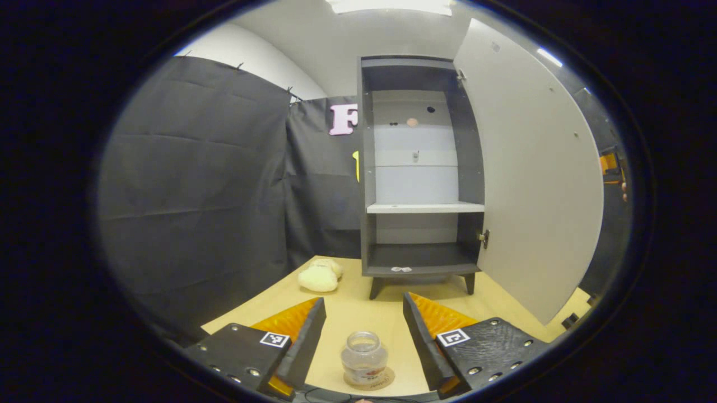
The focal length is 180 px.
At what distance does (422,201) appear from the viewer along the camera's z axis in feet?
2.410

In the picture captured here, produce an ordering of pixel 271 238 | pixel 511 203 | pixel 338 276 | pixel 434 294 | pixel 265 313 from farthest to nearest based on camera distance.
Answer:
pixel 271 238, pixel 338 276, pixel 434 294, pixel 265 313, pixel 511 203

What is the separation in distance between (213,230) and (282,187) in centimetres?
62.3

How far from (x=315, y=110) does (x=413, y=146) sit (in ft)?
3.396

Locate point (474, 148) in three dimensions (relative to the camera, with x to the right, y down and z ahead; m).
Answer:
(0.392, -0.213, 0.486)

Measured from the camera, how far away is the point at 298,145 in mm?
1249

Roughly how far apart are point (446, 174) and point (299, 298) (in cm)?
81.0

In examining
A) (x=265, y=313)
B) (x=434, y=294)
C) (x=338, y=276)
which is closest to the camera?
(x=265, y=313)

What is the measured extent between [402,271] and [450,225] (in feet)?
1.163

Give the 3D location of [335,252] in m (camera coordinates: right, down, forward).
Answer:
(-0.155, 0.389, 1.211)

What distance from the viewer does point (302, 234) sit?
48.01 inches

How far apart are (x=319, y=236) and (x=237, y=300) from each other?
2.494ft

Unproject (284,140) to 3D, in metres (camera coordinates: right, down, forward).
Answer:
(-0.578, -0.561, 1.247)

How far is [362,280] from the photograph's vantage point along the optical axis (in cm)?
67.4

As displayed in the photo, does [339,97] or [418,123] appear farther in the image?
[339,97]

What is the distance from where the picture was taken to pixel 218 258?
686 mm

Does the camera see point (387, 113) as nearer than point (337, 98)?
Yes

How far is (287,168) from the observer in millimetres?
1239

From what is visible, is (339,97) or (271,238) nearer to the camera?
(271,238)

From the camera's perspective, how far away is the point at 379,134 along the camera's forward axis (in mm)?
746

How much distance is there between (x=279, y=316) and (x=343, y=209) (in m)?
1.108

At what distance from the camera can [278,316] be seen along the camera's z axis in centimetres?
9.5

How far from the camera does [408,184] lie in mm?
740
